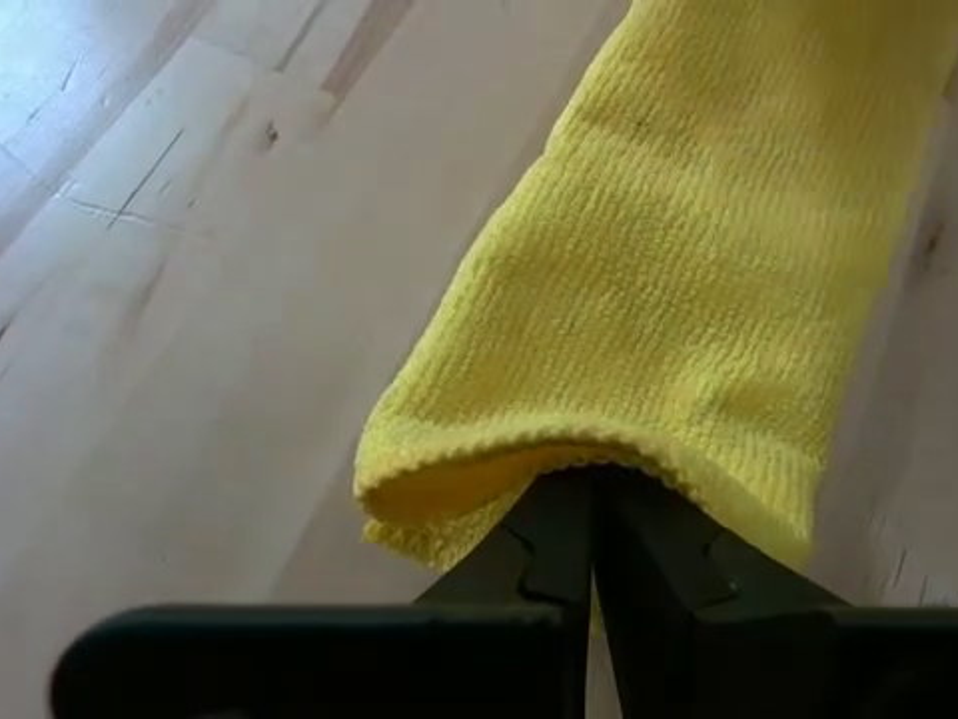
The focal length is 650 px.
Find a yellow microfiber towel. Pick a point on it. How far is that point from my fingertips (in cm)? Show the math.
Where the fingertips would meet: at (601, 478), depth ≈ 11.0 cm
Yellow microfiber towel: at (641, 338), depth ≈ 10.9 cm
Forward = object depth - fingertip depth = 10.9 - 11.0 = -0.1 cm
Right of the fingertips ≈ 0.7 cm
Down from the fingertips ≈ -2.4 cm
Total distance = √(forward² + right² + down²) = √((-0.1)² + 0.7² + (-2.4)²) = 2.5 cm
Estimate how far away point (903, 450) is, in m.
0.128
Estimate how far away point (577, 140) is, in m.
0.115
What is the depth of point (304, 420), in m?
0.125
